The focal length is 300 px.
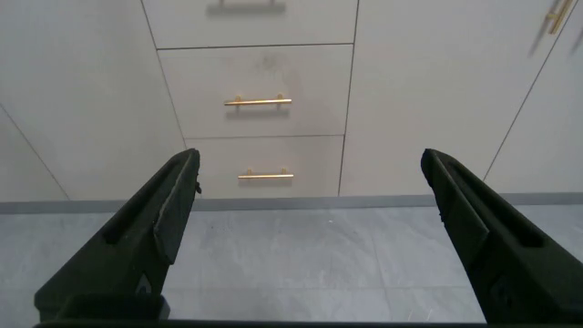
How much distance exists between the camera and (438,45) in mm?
641

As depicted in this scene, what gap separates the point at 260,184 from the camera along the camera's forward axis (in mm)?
893

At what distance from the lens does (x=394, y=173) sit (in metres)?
0.887

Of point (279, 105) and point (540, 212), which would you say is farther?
point (540, 212)

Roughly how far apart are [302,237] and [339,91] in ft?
1.520

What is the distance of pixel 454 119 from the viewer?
0.766 meters

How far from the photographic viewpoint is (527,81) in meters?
0.698

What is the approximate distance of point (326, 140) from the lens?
0.794 m

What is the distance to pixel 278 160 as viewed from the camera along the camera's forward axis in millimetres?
832

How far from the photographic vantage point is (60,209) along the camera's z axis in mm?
1051

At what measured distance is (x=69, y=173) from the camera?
33.98 inches

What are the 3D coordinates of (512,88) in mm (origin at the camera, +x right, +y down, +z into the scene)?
(530, -180, 710)

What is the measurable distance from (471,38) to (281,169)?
54.7cm

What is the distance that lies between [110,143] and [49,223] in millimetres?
502

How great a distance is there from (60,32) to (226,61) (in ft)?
1.079

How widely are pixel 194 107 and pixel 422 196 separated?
2.434ft

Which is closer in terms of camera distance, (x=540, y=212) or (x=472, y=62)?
(x=472, y=62)

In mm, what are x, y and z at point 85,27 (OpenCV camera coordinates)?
(-407, -271, 591)

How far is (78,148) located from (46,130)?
0.265ft

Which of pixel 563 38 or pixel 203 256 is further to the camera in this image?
pixel 203 256

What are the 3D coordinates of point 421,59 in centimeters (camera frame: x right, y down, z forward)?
(29.0, -23.2, 66.1)
